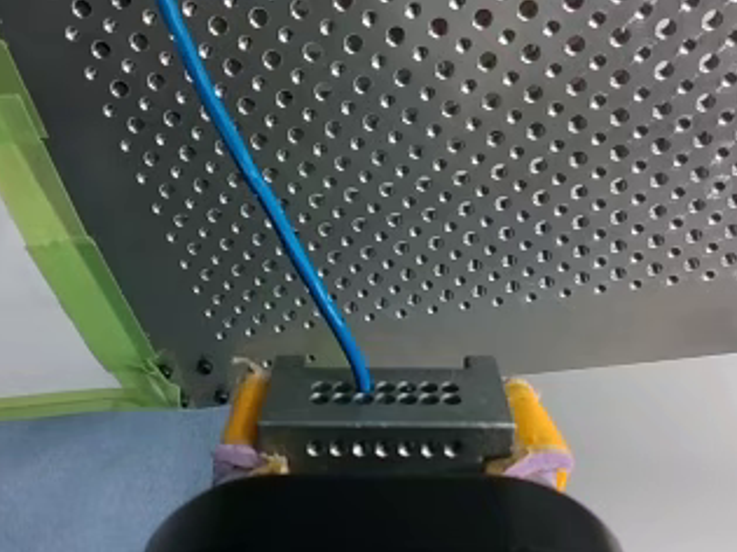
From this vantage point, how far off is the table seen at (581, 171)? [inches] Looks like 14.5 in.
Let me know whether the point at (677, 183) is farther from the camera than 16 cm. yes
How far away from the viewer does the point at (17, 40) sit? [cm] Approximately 34.4 cm.
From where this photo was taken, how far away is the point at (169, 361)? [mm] The point at (169, 361) sits about 480 mm away.
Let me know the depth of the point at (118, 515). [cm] 65.1 cm.
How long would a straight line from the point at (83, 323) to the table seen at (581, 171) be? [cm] Close to 32.4 cm.
